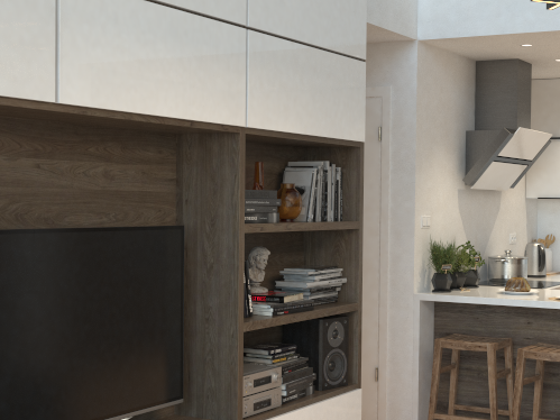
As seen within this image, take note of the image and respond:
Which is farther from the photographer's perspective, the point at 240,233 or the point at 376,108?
the point at 376,108

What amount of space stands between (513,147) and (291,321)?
9.78 feet

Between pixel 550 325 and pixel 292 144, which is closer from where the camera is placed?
pixel 292 144

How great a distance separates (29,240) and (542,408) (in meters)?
3.67

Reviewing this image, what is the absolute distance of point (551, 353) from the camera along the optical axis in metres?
5.34

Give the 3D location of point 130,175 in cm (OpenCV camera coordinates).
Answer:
(-57, -13, 388)

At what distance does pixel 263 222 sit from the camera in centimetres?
418

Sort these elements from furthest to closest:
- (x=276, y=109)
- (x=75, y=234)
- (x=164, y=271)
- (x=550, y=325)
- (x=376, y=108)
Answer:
1. (x=376, y=108)
2. (x=550, y=325)
3. (x=276, y=109)
4. (x=164, y=271)
5. (x=75, y=234)

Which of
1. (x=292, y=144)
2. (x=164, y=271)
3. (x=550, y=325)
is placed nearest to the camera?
(x=164, y=271)

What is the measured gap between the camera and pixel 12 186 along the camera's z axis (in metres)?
3.40

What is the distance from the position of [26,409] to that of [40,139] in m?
0.91

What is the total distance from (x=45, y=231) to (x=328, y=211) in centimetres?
170

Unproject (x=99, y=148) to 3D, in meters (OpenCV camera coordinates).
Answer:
(-0.66, -0.22, 3.73)

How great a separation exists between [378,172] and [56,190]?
2.99 m

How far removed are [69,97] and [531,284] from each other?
4364 mm

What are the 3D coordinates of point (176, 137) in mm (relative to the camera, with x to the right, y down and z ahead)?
(-415, -293, 4106)

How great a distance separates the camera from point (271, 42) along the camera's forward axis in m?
4.08

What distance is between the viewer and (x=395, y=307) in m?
6.14

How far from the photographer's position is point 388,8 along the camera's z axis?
18.8ft

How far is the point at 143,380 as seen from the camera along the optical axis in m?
3.74

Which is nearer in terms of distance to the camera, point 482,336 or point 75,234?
point 75,234

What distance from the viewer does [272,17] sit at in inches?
161

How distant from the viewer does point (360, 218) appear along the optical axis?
4.79m
